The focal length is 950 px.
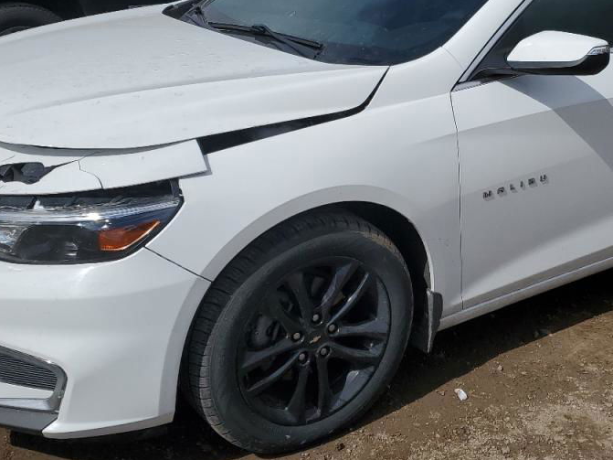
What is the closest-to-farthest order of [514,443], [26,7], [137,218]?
1. [137,218]
2. [514,443]
3. [26,7]

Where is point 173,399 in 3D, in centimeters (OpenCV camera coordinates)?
(-37, 47, 276)

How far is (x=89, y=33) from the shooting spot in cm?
374

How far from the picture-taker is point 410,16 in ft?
10.7

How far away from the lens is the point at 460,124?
3.02 metres

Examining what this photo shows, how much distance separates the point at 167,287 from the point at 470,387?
50.9 inches

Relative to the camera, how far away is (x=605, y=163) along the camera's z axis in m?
3.37

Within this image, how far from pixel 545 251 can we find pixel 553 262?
0.23 ft

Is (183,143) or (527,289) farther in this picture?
(527,289)

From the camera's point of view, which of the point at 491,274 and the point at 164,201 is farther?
the point at 491,274

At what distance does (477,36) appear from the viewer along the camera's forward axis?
3.10 metres

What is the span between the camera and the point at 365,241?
291 cm

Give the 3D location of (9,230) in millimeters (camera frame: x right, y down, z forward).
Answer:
(-795, -1, 2669)

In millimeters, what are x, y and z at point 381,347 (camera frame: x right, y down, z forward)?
(244, 379, 3100)

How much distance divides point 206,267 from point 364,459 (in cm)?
85

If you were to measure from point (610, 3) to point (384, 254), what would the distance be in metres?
1.37

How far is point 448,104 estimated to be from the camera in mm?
3019

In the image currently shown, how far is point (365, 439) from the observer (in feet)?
10.3

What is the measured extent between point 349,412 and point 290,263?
1.99 feet

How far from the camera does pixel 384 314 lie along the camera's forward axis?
121 inches

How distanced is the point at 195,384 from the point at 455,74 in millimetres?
1256

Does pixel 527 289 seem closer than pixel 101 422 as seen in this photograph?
No

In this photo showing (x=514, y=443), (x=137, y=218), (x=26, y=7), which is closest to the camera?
(x=137, y=218)
